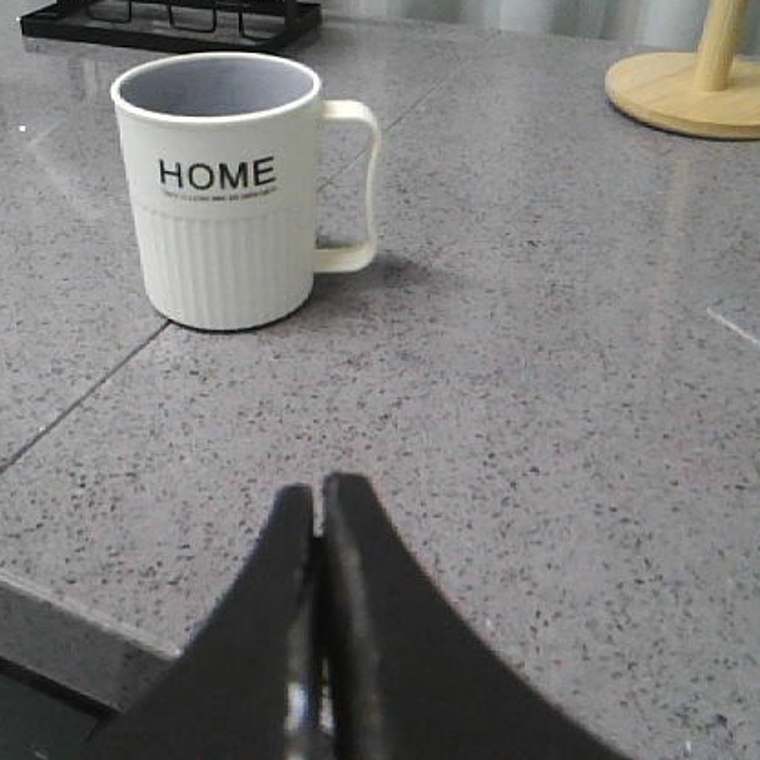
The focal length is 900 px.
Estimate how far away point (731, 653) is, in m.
0.250
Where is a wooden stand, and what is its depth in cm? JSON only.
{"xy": [708, 93], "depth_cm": 57.8}
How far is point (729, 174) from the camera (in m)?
0.508
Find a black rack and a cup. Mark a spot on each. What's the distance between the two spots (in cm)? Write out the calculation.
Black rack: pixel (164, 17), depth: about 77.3 cm
Cup: pixel (217, 126), depth: about 32.4 cm
Offset in the image plane: about 20.2 cm
Depth offset = 77.3 - 32.4 = 44.9 cm
Straight-line distance = sqrt(offset in the image plane^2 + depth offset^2) = sqrt(20.2^2 + 44.9^2) = 49.2 cm
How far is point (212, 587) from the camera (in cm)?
26.8
